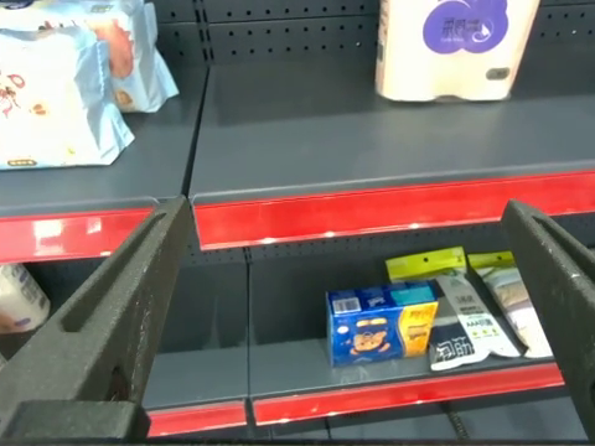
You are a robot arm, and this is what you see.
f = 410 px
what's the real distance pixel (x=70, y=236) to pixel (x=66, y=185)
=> approximately 0.051 m
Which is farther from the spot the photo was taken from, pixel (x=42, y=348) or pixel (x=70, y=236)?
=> pixel (x=70, y=236)
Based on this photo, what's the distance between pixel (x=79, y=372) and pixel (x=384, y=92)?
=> approximately 0.458 m
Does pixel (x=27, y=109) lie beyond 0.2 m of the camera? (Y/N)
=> Y
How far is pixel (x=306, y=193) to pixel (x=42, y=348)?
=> approximately 0.283 m
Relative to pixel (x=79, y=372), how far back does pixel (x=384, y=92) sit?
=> approximately 0.397 m
